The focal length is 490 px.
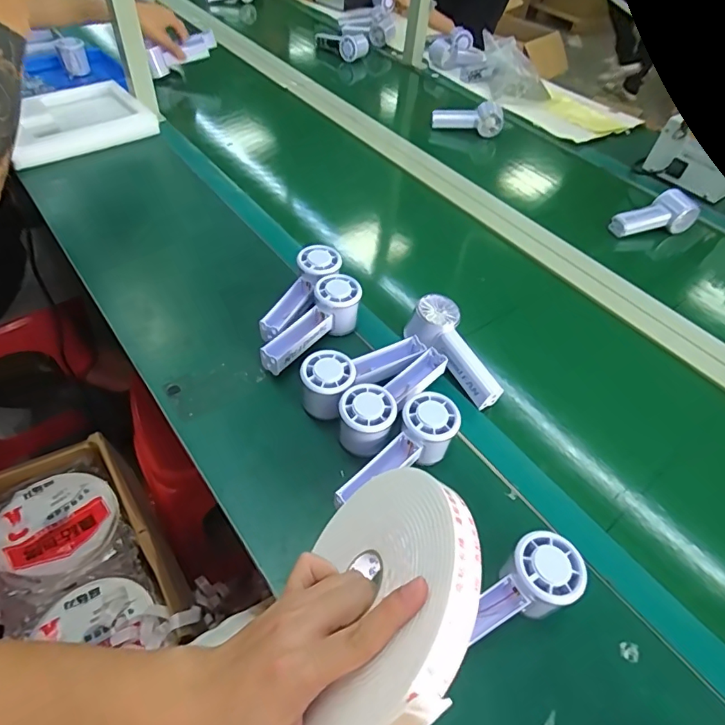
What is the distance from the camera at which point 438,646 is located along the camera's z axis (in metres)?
0.223

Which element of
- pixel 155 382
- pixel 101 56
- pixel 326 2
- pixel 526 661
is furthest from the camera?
pixel 326 2

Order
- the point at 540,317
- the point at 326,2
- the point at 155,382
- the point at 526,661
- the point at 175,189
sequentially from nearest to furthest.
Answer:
1. the point at 526,661
2. the point at 155,382
3. the point at 175,189
4. the point at 540,317
5. the point at 326,2

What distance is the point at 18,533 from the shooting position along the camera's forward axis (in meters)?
0.848

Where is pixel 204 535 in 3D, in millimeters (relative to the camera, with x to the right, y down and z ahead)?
(-285, 310, 878)

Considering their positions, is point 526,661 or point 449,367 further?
point 449,367

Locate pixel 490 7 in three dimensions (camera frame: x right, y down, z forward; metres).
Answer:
(0.470, -1.302, 1.790)

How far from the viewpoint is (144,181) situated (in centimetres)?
85.0

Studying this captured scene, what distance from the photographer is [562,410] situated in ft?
4.928

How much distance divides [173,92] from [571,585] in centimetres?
134.7

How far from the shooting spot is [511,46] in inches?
50.36

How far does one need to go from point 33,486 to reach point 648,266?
4.526ft

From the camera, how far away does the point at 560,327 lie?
1.467 meters

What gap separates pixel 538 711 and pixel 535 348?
4.181ft

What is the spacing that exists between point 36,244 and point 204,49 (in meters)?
0.625

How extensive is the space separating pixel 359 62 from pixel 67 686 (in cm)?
152.7

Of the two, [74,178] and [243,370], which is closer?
[243,370]

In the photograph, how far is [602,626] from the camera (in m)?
0.427

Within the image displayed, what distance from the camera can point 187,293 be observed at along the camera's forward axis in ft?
2.305

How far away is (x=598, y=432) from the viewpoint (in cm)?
141.6

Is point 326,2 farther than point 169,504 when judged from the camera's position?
Yes

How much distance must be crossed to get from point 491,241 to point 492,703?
140.5cm

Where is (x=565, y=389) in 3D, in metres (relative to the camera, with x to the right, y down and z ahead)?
(0.613, 0.080, 1.471)
